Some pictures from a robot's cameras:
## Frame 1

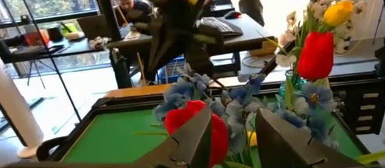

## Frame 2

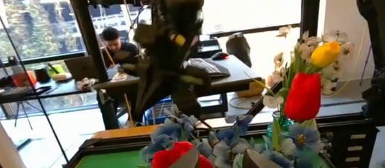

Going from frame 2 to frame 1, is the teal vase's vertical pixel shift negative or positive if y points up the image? Positive.
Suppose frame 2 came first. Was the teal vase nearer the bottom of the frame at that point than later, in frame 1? Yes.
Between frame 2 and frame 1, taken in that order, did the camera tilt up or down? Down.
